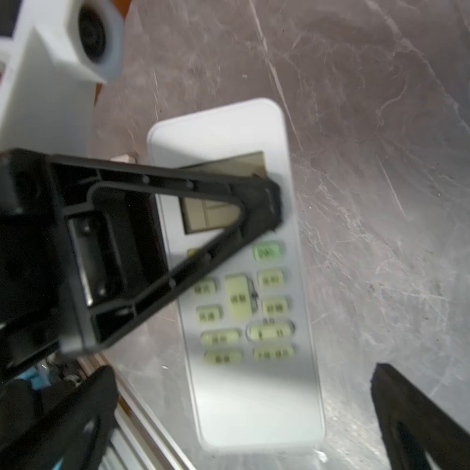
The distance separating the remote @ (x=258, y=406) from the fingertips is 2.2 cm.
